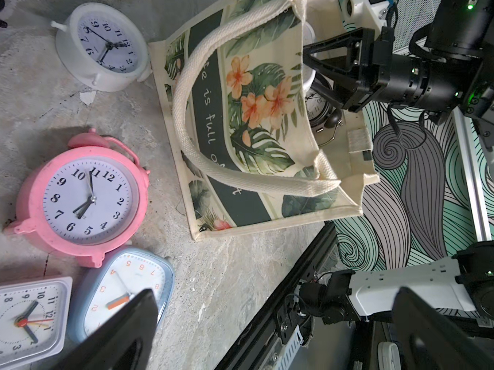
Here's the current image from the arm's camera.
With the gripper as reference, the pink round alarm clock located at x=82, y=197 sits to the left.
In the photo, the blue alarm clock located at x=133, y=270 is found to the left of the gripper.
Moving straight along its axis, the tool tip reaches the level of the blue alarm clock located at x=133, y=270 after 5.3 inches.
Measured along the approach axis, the fingertips are short of the pink round alarm clock located at x=82, y=197 by 5.8 inches.
